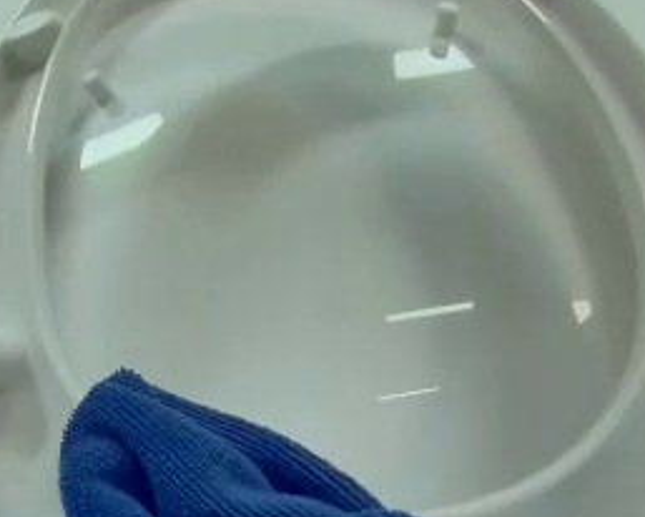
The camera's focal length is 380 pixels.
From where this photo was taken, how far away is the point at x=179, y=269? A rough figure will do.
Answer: That's 8 inches.
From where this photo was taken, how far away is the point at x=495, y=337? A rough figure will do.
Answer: That's 8 inches.
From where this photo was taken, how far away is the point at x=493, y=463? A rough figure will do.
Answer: That's 7 inches.
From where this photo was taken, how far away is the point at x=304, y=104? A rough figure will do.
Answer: That's 11 inches.
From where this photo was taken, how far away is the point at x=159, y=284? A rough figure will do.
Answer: That's 8 inches.
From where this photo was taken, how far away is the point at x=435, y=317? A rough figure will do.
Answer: That's 8 inches.
